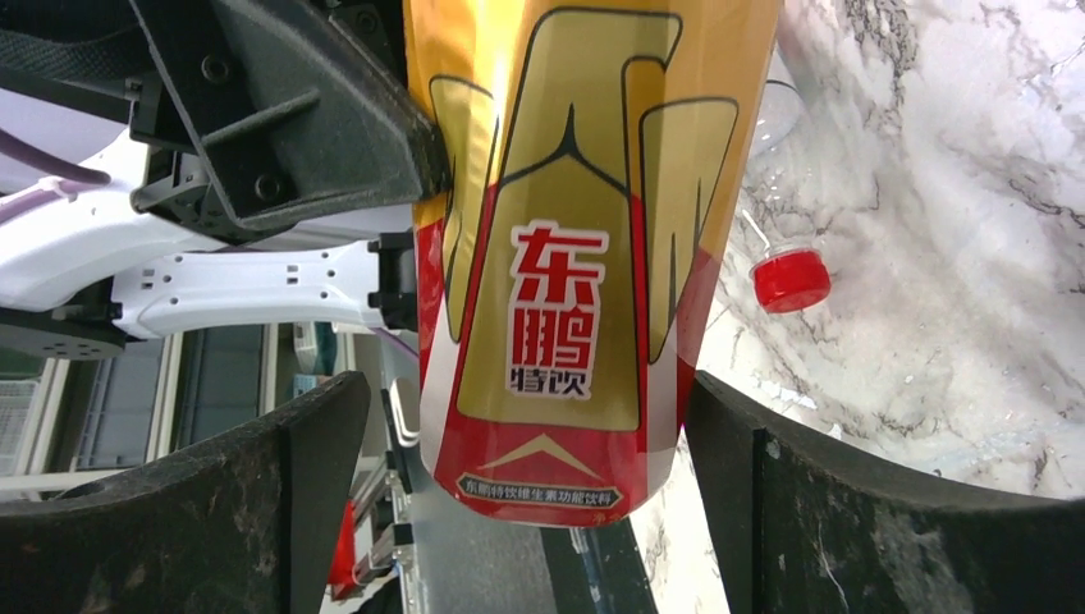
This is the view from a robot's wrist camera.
1. In the real world, how wide is the red cap seen at (x=792, y=284)?
3.1 cm
2. the depth at the red cap seen at (x=792, y=284)?
24.6 cm
